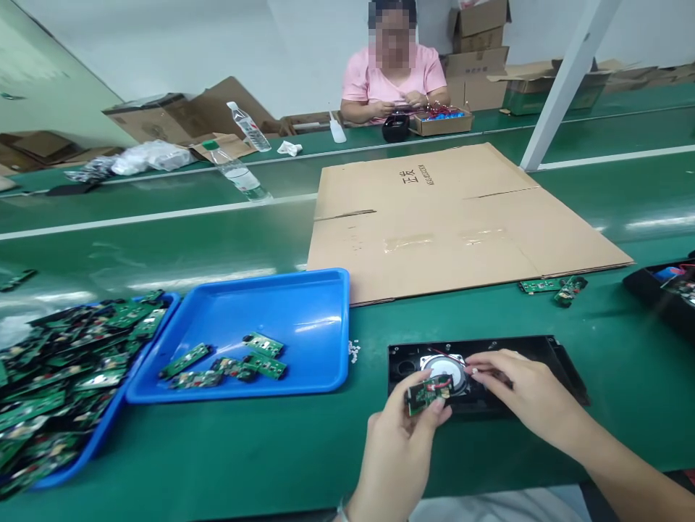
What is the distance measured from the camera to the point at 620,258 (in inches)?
12.26

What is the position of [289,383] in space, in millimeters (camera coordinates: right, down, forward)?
(-79, 241, 373)

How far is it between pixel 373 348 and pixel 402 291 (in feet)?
0.44

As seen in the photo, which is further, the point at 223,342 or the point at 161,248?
the point at 161,248

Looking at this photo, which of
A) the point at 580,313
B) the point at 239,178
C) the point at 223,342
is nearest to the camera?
the point at 580,313

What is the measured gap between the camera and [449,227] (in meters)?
0.49

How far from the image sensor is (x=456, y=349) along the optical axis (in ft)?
1.10

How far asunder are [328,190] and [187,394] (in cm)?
66.6

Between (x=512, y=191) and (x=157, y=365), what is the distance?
884 mm

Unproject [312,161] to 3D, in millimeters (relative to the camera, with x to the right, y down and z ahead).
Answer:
(-134, -570, 1056)

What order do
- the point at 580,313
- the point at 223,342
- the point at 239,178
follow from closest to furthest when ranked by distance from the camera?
1. the point at 580,313
2. the point at 223,342
3. the point at 239,178

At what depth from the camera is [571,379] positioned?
20.3 cm

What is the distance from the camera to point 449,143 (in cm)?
98.9

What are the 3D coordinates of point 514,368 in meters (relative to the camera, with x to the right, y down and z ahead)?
(0.162, 0.140, 0.188)

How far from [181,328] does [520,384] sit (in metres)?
0.56

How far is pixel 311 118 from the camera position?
81.64 inches

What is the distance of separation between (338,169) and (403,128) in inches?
16.33

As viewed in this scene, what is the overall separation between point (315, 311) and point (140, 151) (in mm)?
1383

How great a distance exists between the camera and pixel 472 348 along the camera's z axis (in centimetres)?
33.2

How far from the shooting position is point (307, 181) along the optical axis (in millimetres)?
1439

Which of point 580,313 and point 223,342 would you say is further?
point 223,342

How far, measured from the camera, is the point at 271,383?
387 millimetres
